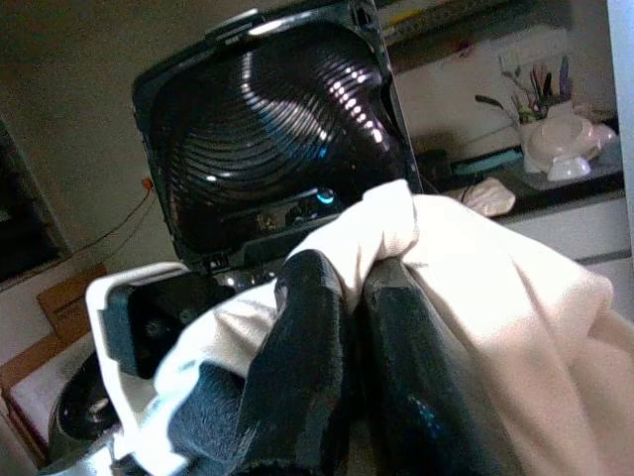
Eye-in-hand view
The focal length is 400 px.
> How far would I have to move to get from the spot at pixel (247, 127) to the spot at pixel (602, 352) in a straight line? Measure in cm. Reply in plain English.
I'd say 60.9 cm.
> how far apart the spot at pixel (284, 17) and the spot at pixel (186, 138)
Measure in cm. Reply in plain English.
approx 25.0 cm
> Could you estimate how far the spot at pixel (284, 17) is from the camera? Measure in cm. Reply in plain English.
Maybe 60.6 cm.
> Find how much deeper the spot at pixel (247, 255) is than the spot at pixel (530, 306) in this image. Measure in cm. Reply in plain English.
I'd say 59.3 cm.
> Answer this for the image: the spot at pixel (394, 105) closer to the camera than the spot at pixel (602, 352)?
Nope
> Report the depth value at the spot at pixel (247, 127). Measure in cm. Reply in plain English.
Maybe 64.1 cm.
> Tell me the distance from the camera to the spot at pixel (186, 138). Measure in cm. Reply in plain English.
Somewhere near 67.8 cm.
